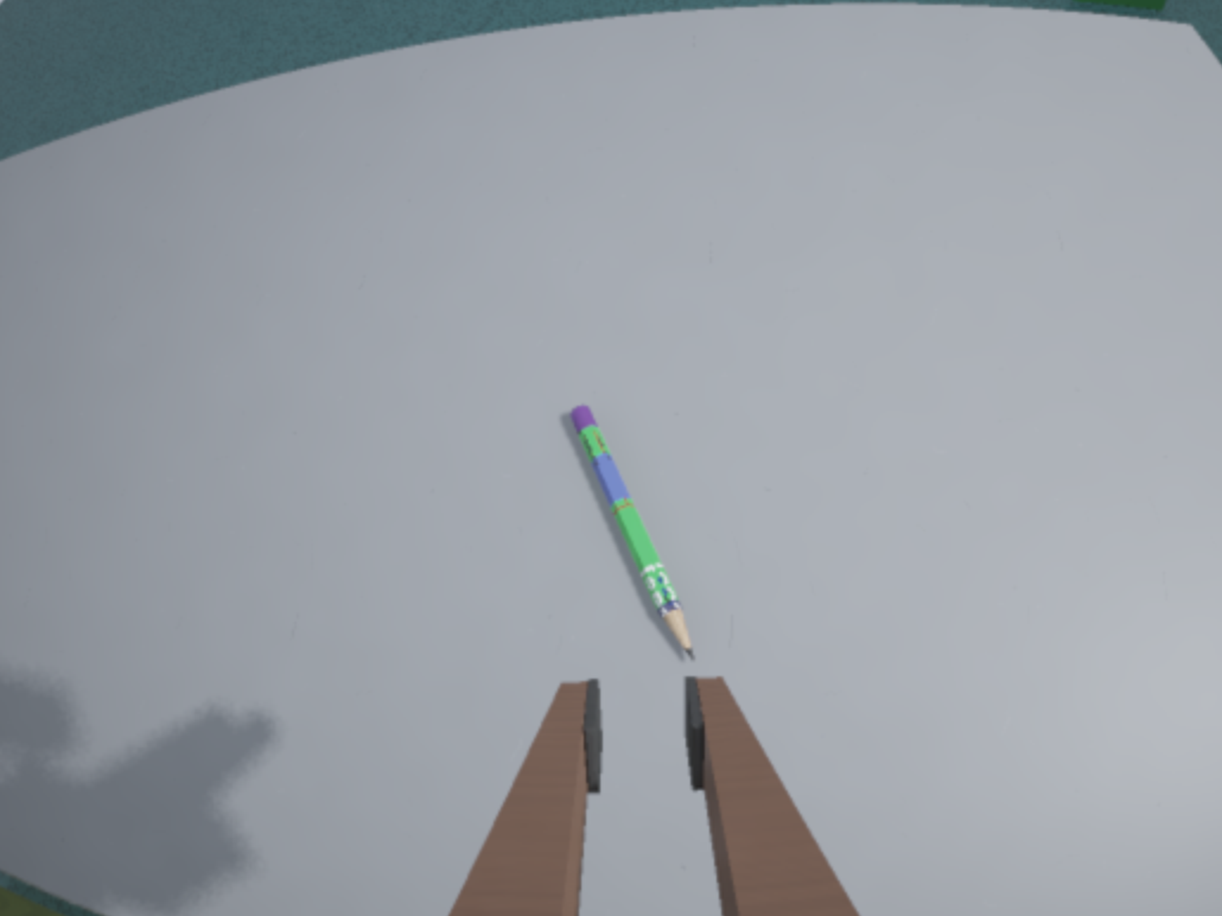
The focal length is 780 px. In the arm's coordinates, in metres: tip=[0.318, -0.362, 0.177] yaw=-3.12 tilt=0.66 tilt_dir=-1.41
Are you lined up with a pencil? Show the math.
Pencil: at (632, 525)
Spot straight below the gripper: (698, 765)
Gap right in the picture ≈ -0.020 m
Gap up in the picture ≈ 0.096 m
Picture right, in the arm's axes = (cos(yaw), sin(yaw)) = (cos(-3.12), sin(-3.12)) = (-1.000, -0.022)
Picture up, in the arm's axes = (-sin(yaw), cos(yaw)) = (0.022, -1.000)
Move = gap right × picture right + gap up × picture up = -0.020 × (-1.000, -0.022) + 0.096 × (0.022, -1.000) = (0.022, -0.096) m
Target = tip + move = (0.318, -0.362) + (0.022, -0.096) = (0.340, -0.458) m
Length of the move = √(0.022² + (-0.096)²) = 0.098 m
Lined up (within 0.02 m)? 0.098 ≥ 0.02, so no
